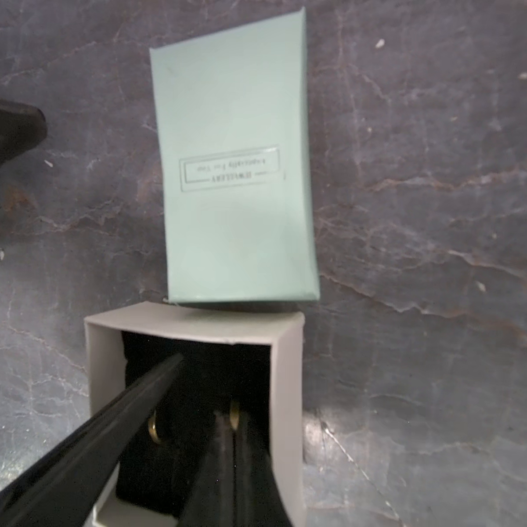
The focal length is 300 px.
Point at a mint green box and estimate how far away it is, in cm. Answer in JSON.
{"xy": [229, 86], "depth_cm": 9.1}
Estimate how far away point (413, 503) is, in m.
0.113
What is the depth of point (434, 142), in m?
0.104
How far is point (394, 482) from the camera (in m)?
0.115
